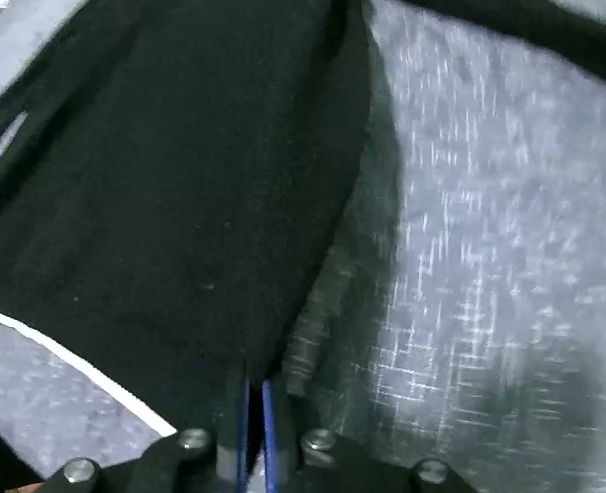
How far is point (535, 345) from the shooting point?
154 millimetres

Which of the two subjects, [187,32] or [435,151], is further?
[187,32]

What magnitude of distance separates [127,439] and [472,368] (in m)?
0.20

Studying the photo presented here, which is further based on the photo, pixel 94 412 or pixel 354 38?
pixel 354 38

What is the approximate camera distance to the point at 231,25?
26.9cm

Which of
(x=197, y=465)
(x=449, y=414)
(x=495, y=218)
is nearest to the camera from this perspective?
(x=197, y=465)

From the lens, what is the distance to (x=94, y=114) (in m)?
0.28

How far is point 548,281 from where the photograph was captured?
161 millimetres

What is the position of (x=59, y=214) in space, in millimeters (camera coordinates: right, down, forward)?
(-189, -28, 238)

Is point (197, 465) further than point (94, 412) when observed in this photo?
No

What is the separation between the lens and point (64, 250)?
218 mm

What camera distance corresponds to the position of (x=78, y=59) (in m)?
0.34

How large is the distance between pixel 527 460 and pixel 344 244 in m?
0.16

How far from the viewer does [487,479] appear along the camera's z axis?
13.5 centimetres

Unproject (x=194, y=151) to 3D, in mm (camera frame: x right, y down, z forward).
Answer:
(-69, -63, 225)

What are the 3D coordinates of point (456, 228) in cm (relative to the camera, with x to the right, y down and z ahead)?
(8.5, -1.0, 18.6)

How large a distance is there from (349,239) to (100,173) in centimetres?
19.6

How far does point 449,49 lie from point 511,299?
0.596ft

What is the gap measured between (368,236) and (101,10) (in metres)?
0.48

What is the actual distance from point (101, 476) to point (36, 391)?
0.788 ft

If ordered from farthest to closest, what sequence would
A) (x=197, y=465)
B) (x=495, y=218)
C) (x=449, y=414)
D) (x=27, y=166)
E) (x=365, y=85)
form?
(x=27, y=166) → (x=365, y=85) → (x=495, y=218) → (x=449, y=414) → (x=197, y=465)

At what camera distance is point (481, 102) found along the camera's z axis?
205 millimetres

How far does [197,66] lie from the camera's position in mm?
261
